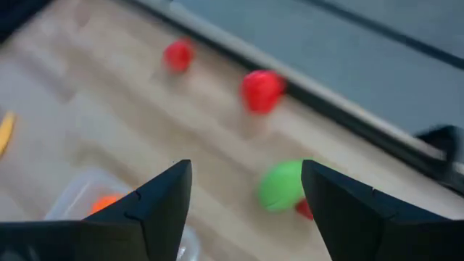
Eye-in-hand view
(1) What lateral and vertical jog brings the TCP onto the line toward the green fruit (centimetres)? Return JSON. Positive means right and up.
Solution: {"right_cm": 5, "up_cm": -11}
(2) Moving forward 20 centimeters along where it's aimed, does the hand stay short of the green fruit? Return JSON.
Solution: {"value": false}
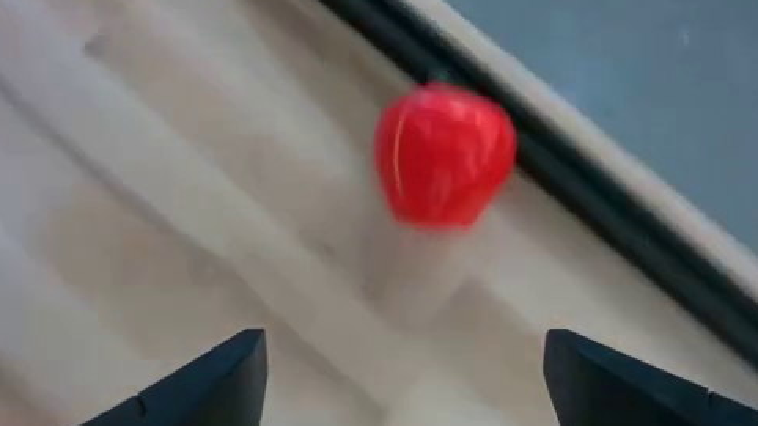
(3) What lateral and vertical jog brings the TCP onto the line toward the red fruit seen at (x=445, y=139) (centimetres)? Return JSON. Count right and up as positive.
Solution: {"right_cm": 2, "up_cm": 3}
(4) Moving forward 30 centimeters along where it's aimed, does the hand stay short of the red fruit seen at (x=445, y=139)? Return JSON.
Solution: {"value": false}
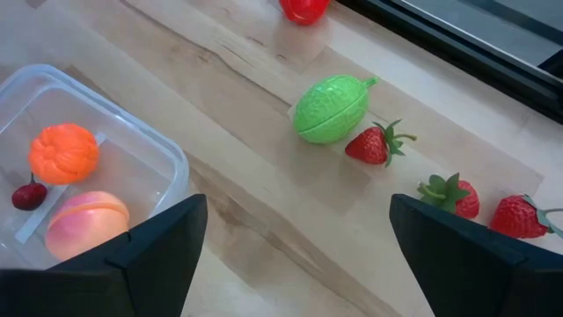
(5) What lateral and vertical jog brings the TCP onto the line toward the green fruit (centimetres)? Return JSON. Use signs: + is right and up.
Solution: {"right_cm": 3, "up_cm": 2}
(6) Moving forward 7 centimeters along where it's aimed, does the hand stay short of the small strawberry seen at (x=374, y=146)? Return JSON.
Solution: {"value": true}
